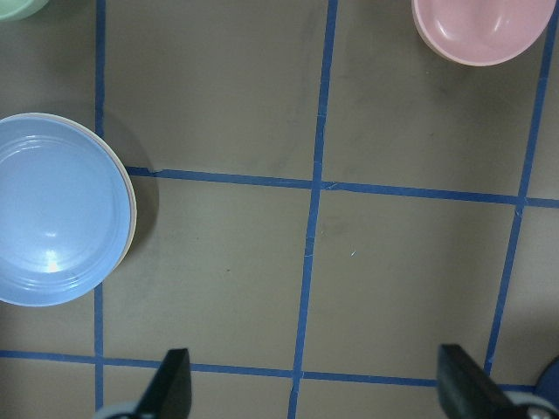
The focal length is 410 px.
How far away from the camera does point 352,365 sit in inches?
19.55

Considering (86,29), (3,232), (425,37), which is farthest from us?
(3,232)

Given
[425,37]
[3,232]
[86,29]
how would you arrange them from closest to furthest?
[425,37] < [86,29] < [3,232]

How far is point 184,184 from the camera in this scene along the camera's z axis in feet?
1.49

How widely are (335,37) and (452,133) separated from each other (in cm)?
16.5

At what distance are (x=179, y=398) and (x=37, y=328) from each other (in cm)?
45.3

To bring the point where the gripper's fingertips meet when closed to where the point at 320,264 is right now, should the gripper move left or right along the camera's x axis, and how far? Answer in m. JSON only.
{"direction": "right", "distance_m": 0.033}

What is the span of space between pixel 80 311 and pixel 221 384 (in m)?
0.19

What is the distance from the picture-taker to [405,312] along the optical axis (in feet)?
1.58

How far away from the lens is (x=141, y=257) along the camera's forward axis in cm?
47.1

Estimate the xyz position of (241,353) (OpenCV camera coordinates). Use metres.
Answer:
(-0.049, 0.175, 0.495)

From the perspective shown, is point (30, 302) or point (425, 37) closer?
point (425, 37)

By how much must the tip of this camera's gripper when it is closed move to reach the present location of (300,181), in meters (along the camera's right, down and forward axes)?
(0.009, -0.090, 0.295)

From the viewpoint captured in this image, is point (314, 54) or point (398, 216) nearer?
point (314, 54)

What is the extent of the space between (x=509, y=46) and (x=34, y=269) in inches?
21.90

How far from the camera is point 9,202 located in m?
0.45

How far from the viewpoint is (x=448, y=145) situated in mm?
450

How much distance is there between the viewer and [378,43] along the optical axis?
16.89 inches

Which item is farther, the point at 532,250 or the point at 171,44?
the point at 532,250

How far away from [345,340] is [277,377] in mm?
97

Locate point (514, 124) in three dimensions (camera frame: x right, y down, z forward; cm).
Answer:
(25.6, -9.4, 44.6)

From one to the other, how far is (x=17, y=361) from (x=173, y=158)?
323 mm

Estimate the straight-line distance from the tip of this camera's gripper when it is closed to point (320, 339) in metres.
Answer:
0.35

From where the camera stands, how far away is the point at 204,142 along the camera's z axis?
1.466ft

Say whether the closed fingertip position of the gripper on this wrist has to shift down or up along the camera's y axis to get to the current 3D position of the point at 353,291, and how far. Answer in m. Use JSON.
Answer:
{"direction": "down", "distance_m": 0.038}

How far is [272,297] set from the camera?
48.1cm

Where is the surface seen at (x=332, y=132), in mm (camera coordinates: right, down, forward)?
(56, -85, 446)
